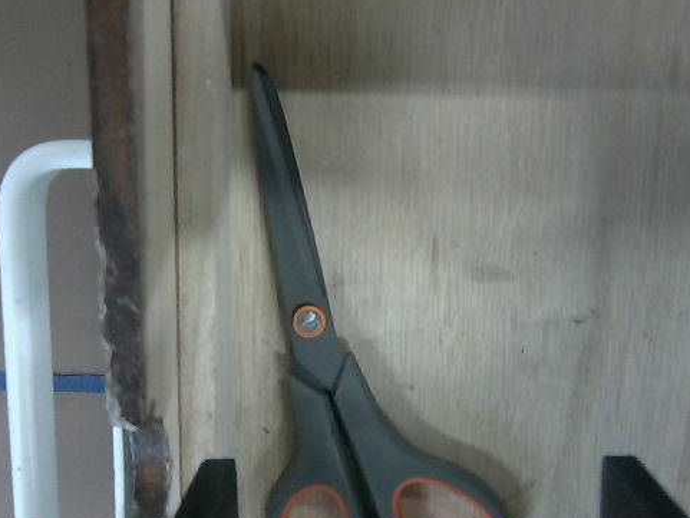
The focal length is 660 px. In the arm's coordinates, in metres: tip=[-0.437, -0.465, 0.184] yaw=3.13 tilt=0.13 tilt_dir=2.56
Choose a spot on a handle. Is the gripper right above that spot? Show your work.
Handle: at (393, 467)
Going straight down, the gripper lands at: (379, 377)
Error right in the picture ≈ 0.003 m
Error up in the picture ≈ -0.029 m
Picture right, in the arm's axes = (cos(yaw), sin(yaw)) = (cos(3.13), sin(3.13)) = (-1.000, 0.012)
Picture up, in the arm's axes = (-sin(yaw), cos(yaw)) = (-0.012, -1.000)
Move = error right · picture right + error up · picture up = 0.003 · (-1.000, 0.012) + (-0.029) · (-0.012, -1.000) = (-0.003, 0.029) m
Target = tip + move = (-0.437, -0.465) + (-0.003, 0.029) = (-0.440, -0.436) m
Distance to move = √((-0.003)² + 0.029²) = 0.029 m
Lined up (within 0.02 m)? 0.029 ≥ 0.02, so no
